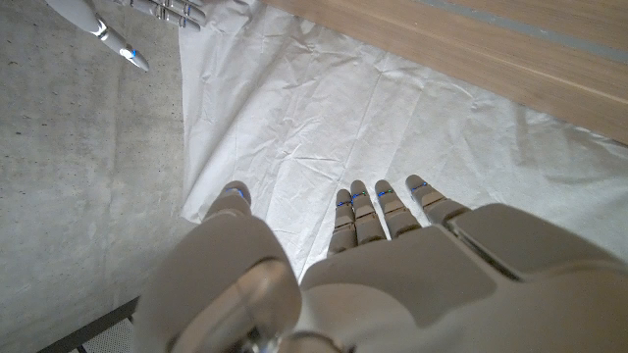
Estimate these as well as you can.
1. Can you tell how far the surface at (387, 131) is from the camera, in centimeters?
~57 centimeters
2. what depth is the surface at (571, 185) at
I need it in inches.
~17 inches
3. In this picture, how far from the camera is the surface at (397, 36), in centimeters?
~43 centimeters
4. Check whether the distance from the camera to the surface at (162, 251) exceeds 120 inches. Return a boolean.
false
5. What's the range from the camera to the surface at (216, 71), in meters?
~0.80 meters
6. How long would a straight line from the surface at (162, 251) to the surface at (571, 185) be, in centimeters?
~174 centimeters
